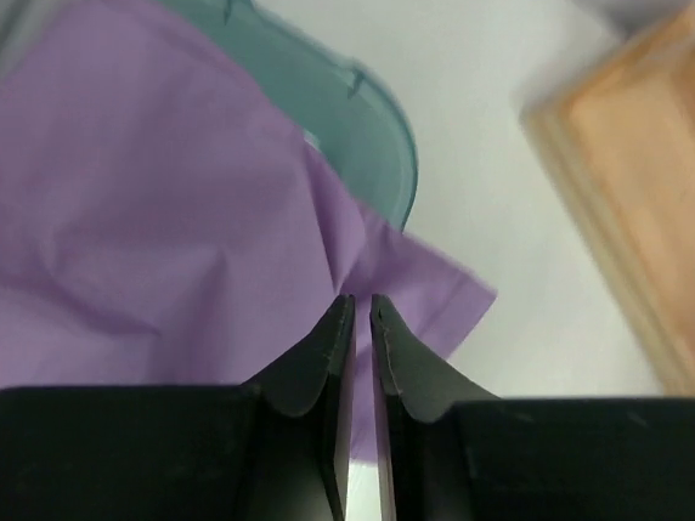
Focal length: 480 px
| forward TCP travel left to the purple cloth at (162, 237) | 87 mm |
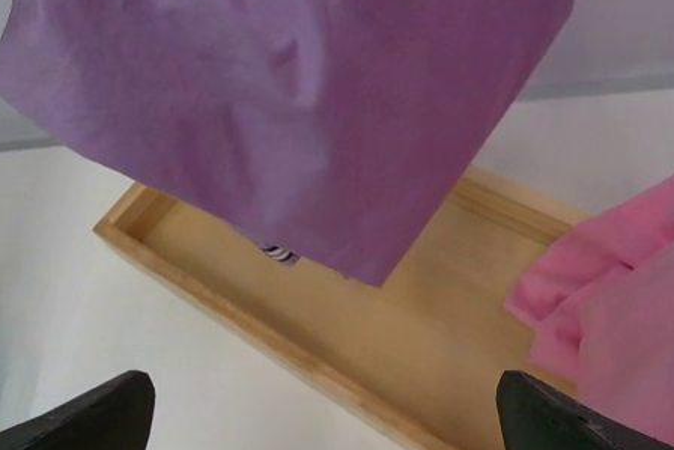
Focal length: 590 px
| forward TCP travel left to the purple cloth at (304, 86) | 140 mm |
